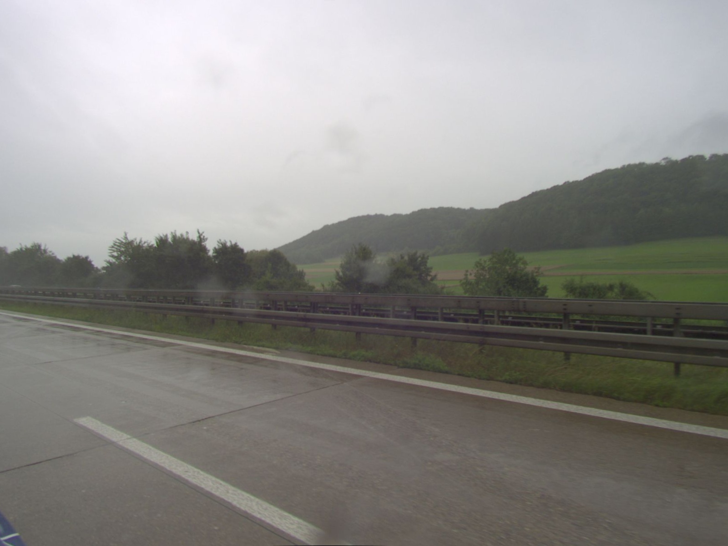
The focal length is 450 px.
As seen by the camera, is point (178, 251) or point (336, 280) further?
point (178, 251)

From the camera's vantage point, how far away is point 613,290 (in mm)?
30260

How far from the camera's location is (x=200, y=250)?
5525 cm

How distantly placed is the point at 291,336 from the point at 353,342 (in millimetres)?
1929

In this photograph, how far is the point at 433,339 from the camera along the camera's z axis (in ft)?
26.1

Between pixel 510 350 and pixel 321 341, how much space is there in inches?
164

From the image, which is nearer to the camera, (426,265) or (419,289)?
(419,289)

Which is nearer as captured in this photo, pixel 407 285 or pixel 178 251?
pixel 407 285

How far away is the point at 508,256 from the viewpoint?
60.4m

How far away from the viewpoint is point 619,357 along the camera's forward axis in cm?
626

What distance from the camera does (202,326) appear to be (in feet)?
41.0

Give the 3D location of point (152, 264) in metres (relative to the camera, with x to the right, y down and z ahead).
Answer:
(-30.29, -1.22, 62.95)

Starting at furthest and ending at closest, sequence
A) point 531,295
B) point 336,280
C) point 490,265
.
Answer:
point 490,265
point 336,280
point 531,295

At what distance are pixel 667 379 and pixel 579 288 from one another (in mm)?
26430

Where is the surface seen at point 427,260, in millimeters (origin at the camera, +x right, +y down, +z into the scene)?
(9706, -1871, 71679)

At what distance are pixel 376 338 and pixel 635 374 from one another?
4071 millimetres

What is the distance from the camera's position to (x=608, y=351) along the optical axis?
6.40 m

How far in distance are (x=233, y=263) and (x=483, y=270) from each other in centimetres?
3256

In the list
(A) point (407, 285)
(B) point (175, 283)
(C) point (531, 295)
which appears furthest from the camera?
(B) point (175, 283)

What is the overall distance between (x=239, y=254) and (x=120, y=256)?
23.3 meters

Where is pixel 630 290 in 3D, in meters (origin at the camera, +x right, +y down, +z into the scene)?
(15.73, 1.04, 28.12)

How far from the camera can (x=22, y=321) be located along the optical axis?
1804 cm

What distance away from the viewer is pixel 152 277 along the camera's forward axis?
6275 centimetres
